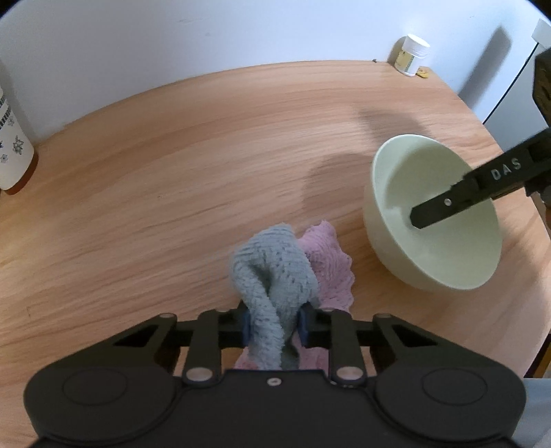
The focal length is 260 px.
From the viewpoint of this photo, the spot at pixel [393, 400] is 4.5cm away.
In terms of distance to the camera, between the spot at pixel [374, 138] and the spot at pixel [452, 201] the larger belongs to the spot at pixel [374, 138].
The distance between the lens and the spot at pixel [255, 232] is 20.3cm.
